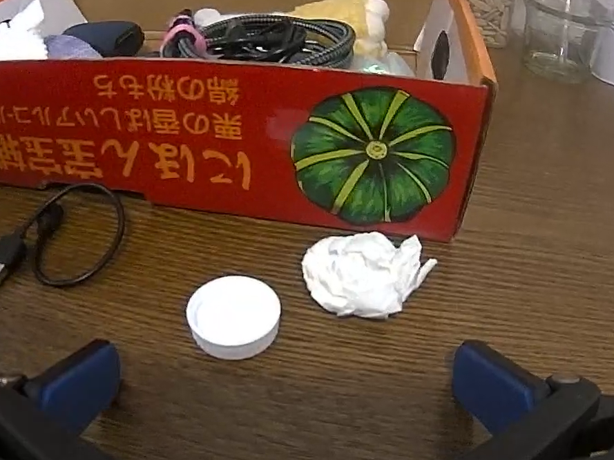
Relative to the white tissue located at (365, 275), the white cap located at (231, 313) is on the left in the image.
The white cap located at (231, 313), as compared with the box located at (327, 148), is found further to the left in the image.
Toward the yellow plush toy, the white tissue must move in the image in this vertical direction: up.
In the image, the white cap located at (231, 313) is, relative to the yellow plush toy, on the left.
